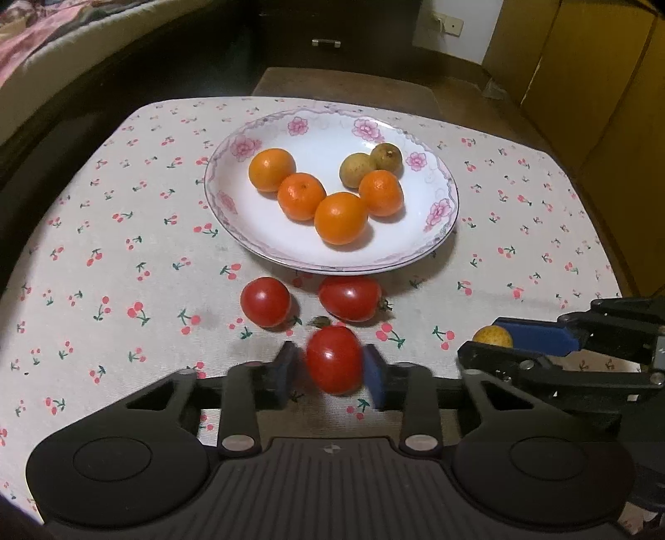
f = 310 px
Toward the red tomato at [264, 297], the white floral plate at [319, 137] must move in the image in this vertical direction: down.
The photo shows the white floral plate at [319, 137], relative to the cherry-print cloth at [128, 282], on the right.
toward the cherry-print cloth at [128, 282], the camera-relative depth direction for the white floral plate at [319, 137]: closer
